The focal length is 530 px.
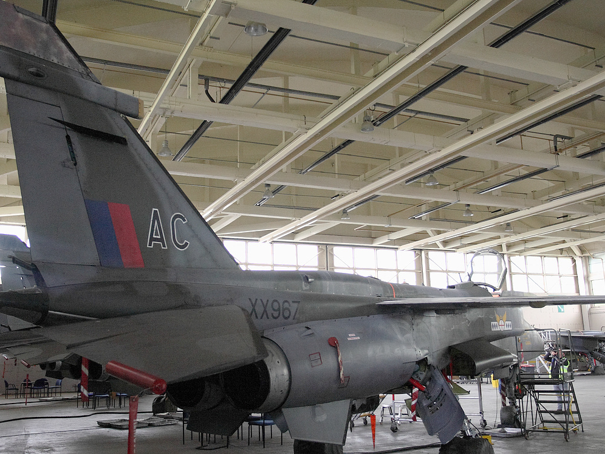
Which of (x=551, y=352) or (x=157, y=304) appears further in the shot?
(x=551, y=352)

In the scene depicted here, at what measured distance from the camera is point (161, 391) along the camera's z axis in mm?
2895

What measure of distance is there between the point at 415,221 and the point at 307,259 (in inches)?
290

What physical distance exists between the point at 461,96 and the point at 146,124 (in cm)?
855

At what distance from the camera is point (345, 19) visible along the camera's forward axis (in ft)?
31.4

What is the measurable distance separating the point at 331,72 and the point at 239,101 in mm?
4503

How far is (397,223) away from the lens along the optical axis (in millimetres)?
25562

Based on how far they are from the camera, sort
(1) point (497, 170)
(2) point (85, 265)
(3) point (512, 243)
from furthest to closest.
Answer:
(3) point (512, 243) → (1) point (497, 170) → (2) point (85, 265)

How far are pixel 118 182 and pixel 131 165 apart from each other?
24 centimetres

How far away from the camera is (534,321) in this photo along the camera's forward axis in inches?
1472

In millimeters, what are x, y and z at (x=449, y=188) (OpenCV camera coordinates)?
(6140, -1624, 22737)

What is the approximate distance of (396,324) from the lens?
22.5 feet

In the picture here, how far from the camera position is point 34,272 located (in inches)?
179

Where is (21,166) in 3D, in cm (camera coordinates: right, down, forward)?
(-246, -53, 449)

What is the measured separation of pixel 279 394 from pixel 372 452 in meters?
4.13

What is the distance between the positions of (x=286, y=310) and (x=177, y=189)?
6.16 ft

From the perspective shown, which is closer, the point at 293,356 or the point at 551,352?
the point at 293,356

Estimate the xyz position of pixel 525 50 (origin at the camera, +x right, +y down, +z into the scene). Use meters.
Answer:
(5.88, -4.69, 14.54)

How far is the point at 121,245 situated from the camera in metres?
5.05

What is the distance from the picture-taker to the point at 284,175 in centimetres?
1847

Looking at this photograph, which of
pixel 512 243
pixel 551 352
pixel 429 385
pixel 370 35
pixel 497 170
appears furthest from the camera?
pixel 512 243

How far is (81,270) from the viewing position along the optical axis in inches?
185

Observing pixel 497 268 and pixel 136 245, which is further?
pixel 497 268
